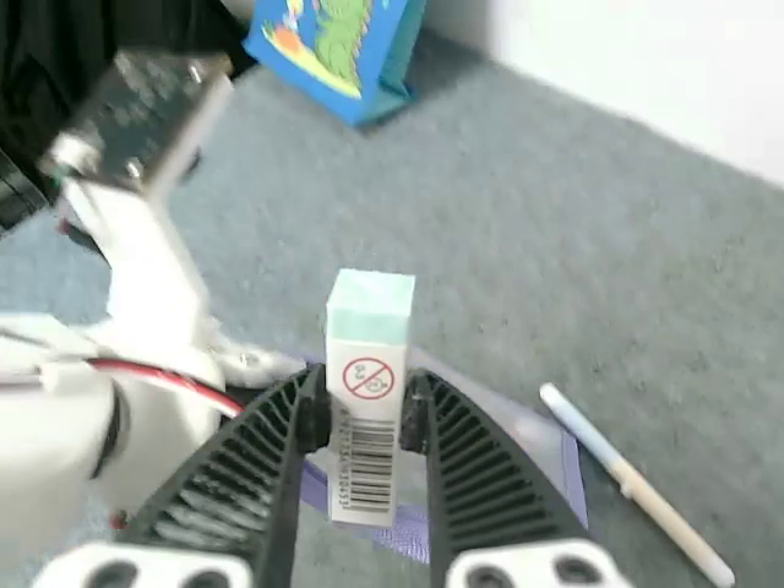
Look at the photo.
Query: Could you work out the distance between the white eraser block at pixel (366,423) and the blue printed box at pixel (343,49)? No need to be exact.
Result: Approximately 20 inches
Query: What's the range from the camera to the pen? No need to be exact.
Result: Approximately 13 inches
Query: With the gripper opened to 1.5 inches, will the white eraser block fit between the fingers? Reply YES or NO.
Result: YES
